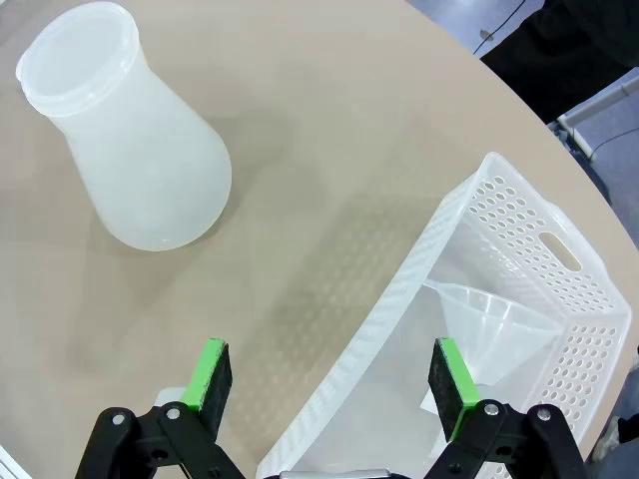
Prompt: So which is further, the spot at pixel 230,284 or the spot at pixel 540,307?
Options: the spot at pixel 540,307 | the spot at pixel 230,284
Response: the spot at pixel 540,307

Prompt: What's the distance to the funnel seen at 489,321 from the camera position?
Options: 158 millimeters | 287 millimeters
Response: 287 millimeters

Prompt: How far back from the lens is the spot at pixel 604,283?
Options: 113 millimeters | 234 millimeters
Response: 234 millimeters

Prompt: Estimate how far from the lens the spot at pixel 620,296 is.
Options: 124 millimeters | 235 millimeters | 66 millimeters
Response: 235 millimeters

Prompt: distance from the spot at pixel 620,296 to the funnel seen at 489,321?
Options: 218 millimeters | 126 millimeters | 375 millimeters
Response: 126 millimeters

